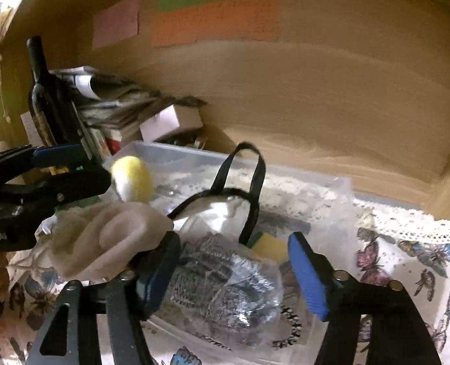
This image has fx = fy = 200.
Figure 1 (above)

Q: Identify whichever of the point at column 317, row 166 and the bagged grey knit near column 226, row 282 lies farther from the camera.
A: the point at column 317, row 166
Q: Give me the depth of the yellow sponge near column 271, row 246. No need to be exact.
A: 15 cm
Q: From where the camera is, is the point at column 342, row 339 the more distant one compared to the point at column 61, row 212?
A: no
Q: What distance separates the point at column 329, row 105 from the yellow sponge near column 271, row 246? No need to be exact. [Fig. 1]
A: 21 cm
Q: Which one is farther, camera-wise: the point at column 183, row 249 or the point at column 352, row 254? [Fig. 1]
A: the point at column 352, row 254
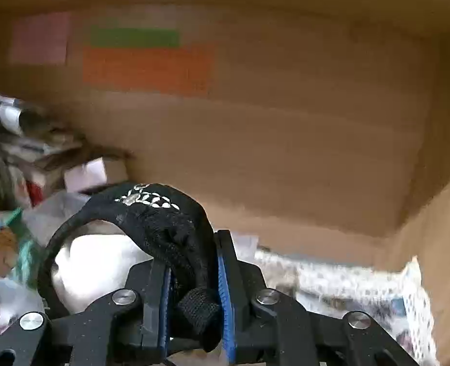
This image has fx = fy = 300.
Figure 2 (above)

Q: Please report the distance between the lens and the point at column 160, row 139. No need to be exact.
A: 43 cm
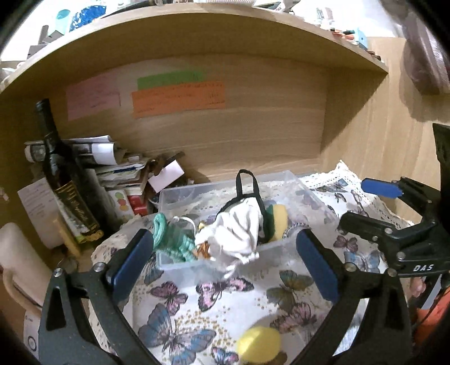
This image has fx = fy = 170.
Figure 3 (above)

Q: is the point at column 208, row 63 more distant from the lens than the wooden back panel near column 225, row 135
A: no
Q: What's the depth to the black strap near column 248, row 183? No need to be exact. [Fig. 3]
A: 33 cm
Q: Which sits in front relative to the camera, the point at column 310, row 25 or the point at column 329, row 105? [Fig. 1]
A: the point at column 310, row 25
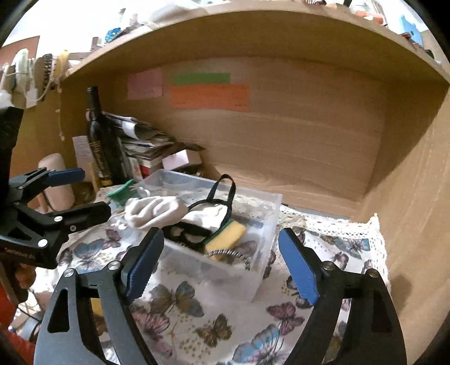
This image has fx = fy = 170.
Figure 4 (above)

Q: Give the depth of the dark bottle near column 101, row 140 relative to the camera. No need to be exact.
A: 31 cm
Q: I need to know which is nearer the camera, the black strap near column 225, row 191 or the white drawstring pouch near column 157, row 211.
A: the white drawstring pouch
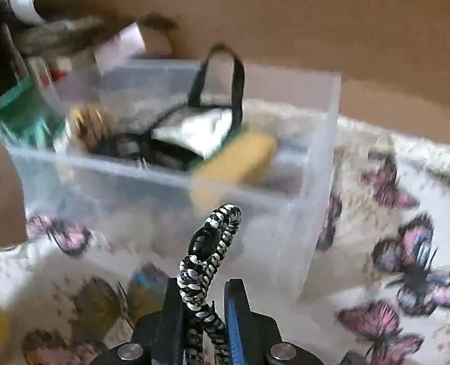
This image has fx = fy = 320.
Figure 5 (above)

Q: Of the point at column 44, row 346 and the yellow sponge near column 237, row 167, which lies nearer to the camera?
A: the point at column 44, row 346
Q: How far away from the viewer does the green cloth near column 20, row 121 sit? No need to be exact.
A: 23 cm
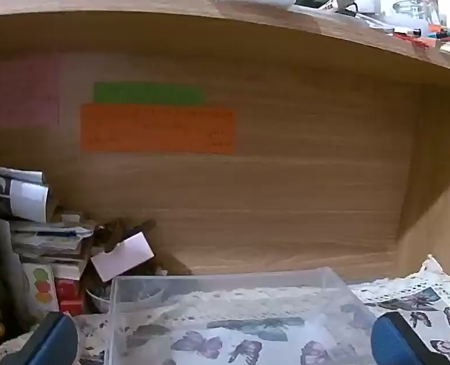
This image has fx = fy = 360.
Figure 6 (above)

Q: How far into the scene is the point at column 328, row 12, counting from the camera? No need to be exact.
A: 26 cm
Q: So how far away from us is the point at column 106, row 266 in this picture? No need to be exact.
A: 40 cm
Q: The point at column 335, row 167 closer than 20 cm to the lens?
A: no
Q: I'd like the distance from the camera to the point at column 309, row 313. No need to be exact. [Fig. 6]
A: 44 cm
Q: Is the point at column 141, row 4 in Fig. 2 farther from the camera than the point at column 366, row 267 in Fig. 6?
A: no
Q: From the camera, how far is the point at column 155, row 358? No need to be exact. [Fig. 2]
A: 6 cm
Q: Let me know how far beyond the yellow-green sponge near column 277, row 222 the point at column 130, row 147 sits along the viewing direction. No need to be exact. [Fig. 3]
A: 8 cm
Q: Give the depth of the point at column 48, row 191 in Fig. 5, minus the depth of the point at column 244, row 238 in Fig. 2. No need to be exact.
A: -11 cm
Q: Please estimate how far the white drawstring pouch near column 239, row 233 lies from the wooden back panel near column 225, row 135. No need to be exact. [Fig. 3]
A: 28 cm
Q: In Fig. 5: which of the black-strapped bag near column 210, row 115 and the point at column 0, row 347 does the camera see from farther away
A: the black-strapped bag near column 210, row 115
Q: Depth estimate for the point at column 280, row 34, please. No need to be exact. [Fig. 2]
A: 34 cm
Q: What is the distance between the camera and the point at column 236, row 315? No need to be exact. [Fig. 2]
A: 7 cm
